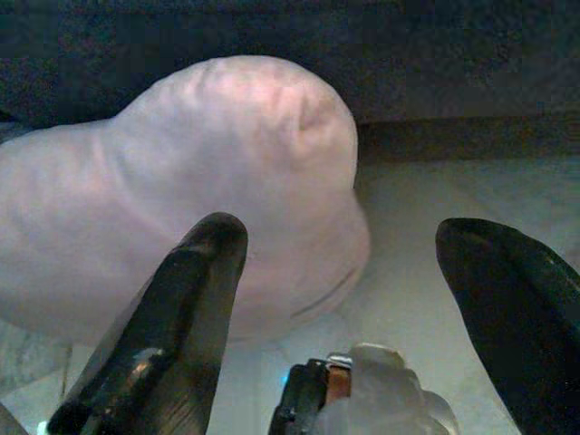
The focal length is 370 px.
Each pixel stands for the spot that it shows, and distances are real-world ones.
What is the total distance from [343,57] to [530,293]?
14.8cm

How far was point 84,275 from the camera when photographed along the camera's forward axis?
0.23 m

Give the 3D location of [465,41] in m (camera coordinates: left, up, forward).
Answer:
(-0.084, 0.080, 0.170)

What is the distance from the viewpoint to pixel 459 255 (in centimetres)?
9.0

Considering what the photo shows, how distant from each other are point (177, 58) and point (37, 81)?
0.09 m

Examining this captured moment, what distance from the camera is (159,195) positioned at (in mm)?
194

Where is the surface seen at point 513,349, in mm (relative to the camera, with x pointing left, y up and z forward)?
(-44, -27, 71)

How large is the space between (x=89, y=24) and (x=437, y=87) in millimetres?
176

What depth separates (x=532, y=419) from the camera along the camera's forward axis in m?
0.07

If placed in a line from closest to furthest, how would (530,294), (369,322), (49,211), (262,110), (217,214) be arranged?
(530,294)
(217,214)
(262,110)
(49,211)
(369,322)

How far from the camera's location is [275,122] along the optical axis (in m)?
0.17

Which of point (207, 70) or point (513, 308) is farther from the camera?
point (207, 70)

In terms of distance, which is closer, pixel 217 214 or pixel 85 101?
pixel 217 214

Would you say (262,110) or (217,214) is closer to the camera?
(217,214)

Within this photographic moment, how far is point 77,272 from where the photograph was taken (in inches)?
8.88

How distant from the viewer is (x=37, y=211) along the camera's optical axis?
22.0cm

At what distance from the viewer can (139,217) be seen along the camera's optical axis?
200 millimetres

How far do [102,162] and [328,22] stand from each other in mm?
140

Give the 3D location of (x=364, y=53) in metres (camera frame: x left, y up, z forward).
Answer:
(-0.038, 0.077, 0.178)

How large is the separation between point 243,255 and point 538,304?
0.07 meters

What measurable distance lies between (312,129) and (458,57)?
81 millimetres

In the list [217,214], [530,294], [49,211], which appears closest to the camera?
[530,294]

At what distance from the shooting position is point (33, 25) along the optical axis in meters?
0.17
